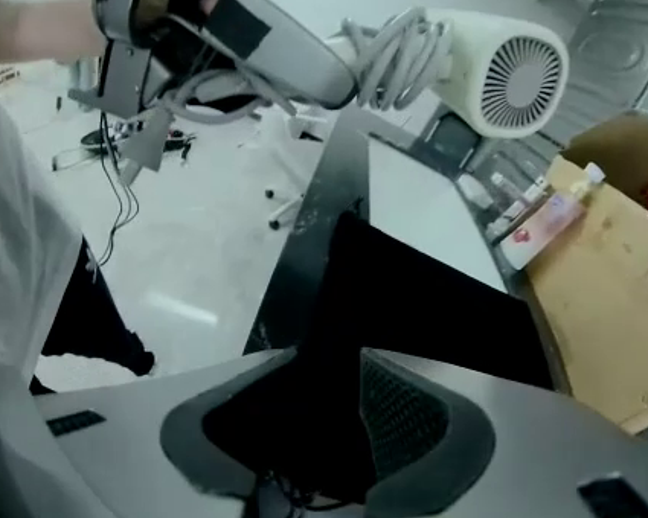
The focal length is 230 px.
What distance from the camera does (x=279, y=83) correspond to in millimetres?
106

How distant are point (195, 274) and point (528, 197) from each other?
4.120ft

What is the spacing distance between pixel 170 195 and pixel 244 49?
148.4cm

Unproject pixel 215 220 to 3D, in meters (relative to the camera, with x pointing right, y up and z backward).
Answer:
(-0.628, 0.218, -1.256)

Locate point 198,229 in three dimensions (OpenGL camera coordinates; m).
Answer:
(-0.693, 0.156, -1.184)

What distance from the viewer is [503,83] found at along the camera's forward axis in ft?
0.313

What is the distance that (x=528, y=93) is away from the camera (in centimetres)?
9.7

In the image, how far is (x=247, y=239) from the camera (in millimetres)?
1258

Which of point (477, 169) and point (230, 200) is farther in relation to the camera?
point (230, 200)

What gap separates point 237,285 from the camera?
1.085 m

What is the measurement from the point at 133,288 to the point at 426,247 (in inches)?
45.70

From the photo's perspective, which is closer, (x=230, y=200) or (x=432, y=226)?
(x=432, y=226)

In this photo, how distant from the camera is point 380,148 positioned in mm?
516

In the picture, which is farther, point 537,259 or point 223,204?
point 223,204

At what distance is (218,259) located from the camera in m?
1.124

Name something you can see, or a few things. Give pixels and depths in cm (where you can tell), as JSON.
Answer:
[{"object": "cloth bag", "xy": [330, 328]}, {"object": "cardboard box", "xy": [638, 297]}, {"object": "round slotted grille", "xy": [523, 84], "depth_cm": 9.4}]

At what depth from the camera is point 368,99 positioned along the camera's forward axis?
116 millimetres

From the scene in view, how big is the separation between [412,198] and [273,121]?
5.061 ft
